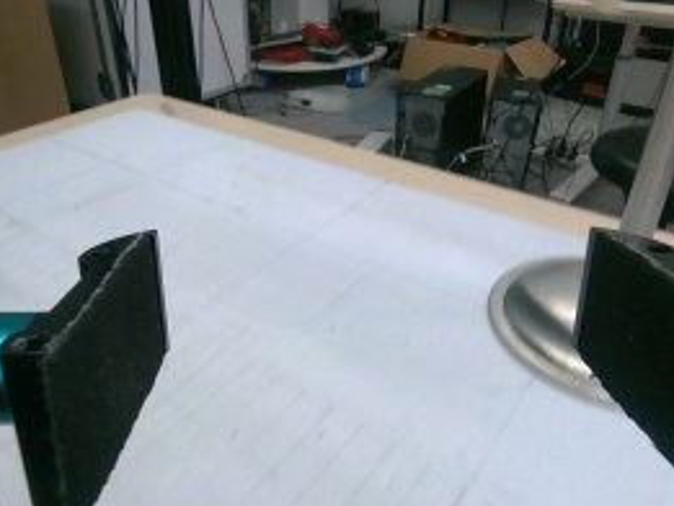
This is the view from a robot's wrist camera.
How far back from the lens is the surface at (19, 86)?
about 1.76 m
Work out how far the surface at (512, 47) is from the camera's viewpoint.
about 2.49 m
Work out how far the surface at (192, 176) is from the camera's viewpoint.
about 0.55 m
